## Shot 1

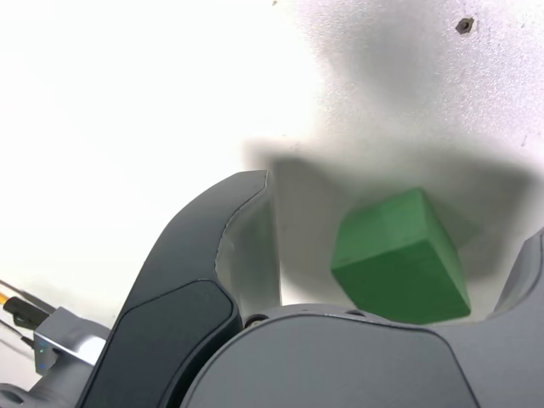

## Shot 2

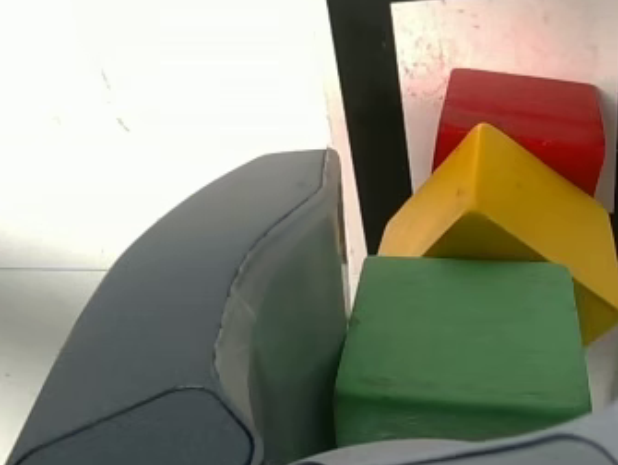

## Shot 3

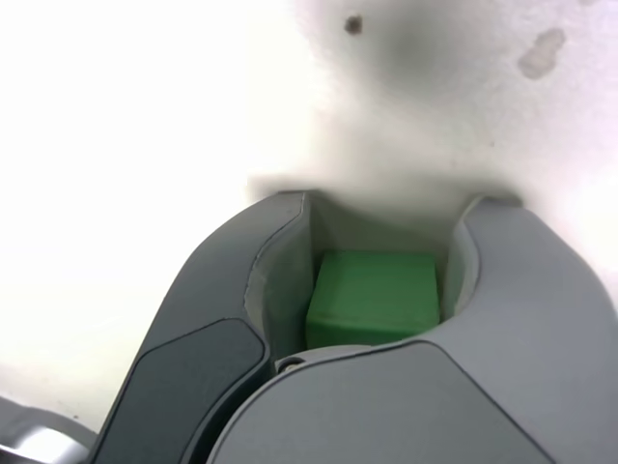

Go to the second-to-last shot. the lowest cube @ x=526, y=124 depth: 177 mm
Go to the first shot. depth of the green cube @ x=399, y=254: 122 mm
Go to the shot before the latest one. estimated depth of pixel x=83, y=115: 246 mm
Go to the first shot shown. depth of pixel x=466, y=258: 158 mm
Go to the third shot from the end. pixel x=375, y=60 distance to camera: 127 mm
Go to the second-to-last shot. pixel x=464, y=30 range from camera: 199 mm
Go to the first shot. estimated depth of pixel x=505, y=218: 143 mm
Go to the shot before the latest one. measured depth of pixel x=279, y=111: 227 mm
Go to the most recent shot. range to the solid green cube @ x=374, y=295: 120 mm
